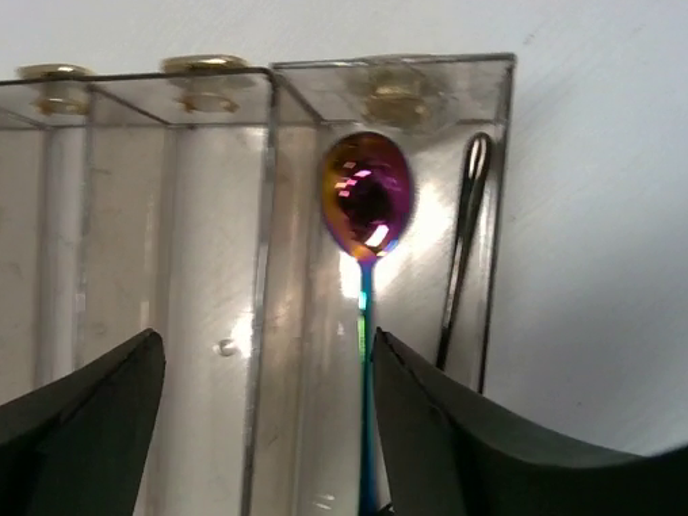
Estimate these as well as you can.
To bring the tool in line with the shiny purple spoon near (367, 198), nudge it right.
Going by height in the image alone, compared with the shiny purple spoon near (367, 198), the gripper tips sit lower.
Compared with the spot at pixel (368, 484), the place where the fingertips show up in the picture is higher.
